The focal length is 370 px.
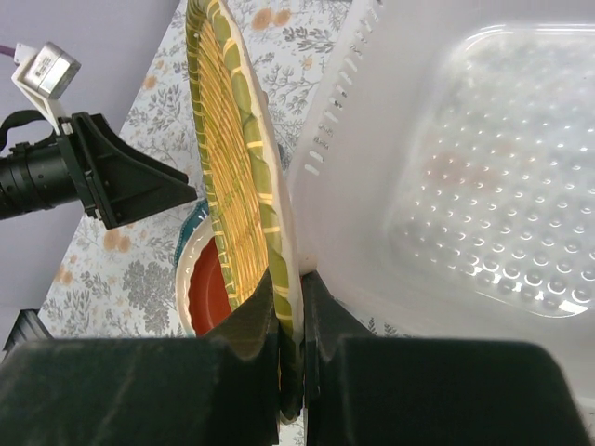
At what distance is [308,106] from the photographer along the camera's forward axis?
1.611 ft

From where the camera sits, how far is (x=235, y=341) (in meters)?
0.075

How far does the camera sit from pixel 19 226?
67.6cm

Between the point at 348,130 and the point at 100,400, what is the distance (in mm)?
313

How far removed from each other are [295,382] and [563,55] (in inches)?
16.28

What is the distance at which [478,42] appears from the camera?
388 millimetres

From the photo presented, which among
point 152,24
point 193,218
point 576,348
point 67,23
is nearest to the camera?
point 576,348

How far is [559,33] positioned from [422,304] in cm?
29.7

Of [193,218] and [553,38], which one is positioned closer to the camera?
[553,38]

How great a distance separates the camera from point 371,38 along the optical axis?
0.310 meters

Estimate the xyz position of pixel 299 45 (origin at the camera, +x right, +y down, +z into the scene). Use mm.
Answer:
(3, -261, 522)

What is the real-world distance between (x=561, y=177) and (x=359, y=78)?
20.5 cm

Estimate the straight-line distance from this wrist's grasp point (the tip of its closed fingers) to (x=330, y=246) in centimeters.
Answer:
15.4

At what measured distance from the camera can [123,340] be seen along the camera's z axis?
3.4 cm

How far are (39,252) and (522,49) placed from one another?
0.857m

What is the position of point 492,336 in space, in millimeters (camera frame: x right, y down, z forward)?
(177, 100, 329)

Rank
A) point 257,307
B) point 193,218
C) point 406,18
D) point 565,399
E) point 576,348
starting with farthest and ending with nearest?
point 193,218, point 406,18, point 576,348, point 257,307, point 565,399

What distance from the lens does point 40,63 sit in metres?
0.306

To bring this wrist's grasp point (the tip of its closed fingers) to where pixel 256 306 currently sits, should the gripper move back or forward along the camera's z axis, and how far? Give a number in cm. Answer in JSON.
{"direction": "back", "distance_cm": 5.0}

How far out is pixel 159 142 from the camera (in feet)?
2.091

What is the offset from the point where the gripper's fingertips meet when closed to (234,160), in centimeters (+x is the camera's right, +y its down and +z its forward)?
(-3.0, -5.3, 3.5)

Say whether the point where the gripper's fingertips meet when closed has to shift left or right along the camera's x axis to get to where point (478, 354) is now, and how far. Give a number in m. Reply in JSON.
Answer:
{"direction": "right", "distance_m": 0.018}

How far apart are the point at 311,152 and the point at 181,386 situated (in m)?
0.276

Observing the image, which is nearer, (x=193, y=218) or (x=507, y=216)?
(x=507, y=216)

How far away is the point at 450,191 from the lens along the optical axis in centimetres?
37.5

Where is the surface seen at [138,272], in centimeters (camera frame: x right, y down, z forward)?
(-26.0, 7.5, 59.5)

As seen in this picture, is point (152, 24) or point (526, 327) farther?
point (152, 24)
